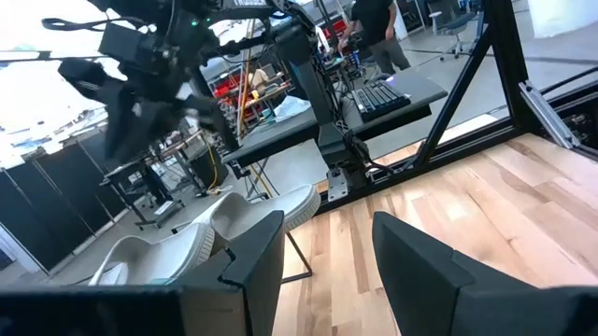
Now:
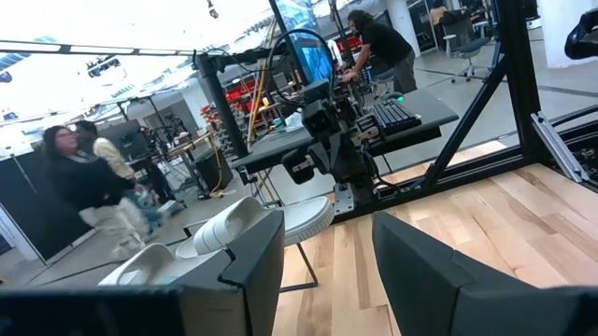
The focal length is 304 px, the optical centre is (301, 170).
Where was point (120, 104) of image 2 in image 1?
hidden
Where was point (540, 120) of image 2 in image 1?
[528, 89]
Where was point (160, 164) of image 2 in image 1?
[154, 166]
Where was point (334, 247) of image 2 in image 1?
[330, 234]
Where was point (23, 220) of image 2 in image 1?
[21, 233]
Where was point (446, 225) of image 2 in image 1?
[440, 202]
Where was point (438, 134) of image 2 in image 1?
[428, 113]
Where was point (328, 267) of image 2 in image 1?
[324, 254]
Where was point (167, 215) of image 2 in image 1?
[166, 215]
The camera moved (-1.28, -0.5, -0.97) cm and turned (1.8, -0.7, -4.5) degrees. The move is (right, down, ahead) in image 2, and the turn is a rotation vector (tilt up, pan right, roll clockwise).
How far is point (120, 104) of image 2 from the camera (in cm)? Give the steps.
Same point in image 1: hidden, so can't triangulate
Depth ≈ 450.3 cm
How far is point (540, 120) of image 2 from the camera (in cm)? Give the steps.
Same point in image 1: (528, 89)
Lens distortion: small
Without the rotation = (528, 89) rotated by (-1.8, 0.7, 4.5) degrees = (538, 117)
Disparity in y = 117 - 120 = -3 px, too small to triangulate
Depth ≈ 58.6 cm
